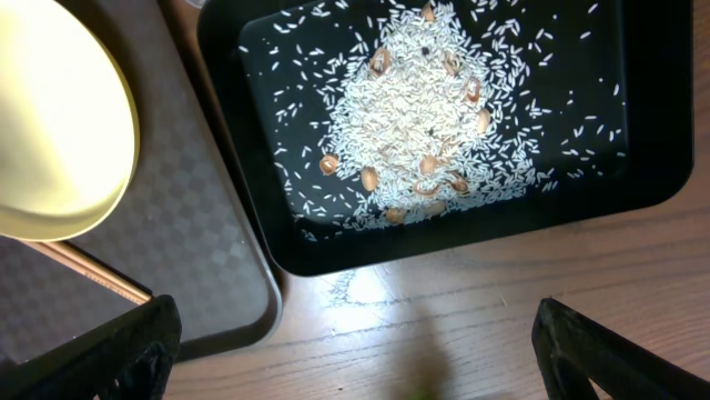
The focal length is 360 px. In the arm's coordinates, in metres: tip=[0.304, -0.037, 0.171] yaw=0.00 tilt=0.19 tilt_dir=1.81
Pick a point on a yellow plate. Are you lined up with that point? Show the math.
Yellow plate: at (68, 107)
Going straight down, the gripper lands at: (363, 186)
Gap right in the image ≈ -0.222 m
Gap up in the image ≈ 0.058 m
Image right, in the arm's axes = (cos(yaw), sin(yaw)) = (cos(0.00), sin(0.00)) = (1.000, 0.000)
Image up, in the arm's axes = (-sin(yaw), cos(yaw)) = (0.000, 1.000)
Move = gap right · image right + gap up · image up = -0.222 · (1.000, 0.000) + 0.058 · (0.000, 1.000) = (-0.222, 0.058) m
Goal = tip + move = (0.304, -0.037) + (-0.222, 0.058) = (0.082, 0.021) m
Length of the move = √((-0.222)² + 0.058²) = 0.229 m
Lined up (within 0.02 m)? 0.229 ≥ 0.02, so no
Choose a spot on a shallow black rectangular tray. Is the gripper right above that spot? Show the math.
Shallow black rectangular tray: at (641, 53)
Going straight down, the gripper lands at: (363, 186)
Gap right in the image ≈ 0.174 m
Gap up in the image ≈ 0.091 m
Image right, in the arm's axes = (cos(yaw), sin(yaw)) = (cos(0.00), sin(0.00)) = (1.000, 0.000)
Image up, in the arm's axes = (-sin(yaw), cos(yaw)) = (0.000, 1.000)
Move = gap right · image right + gap up · image up = 0.174 · (1.000, 0.000) + 0.091 · (0.000, 1.000) = (0.174, 0.091) m
Goal = tip + move = (0.304, -0.037) + (0.174, 0.091) = (0.478, 0.054) m
Length of the move = √(0.174² + 0.091²) = 0.196 m
Lined up (within 0.02 m)? 0.196 ≥ 0.02, so no
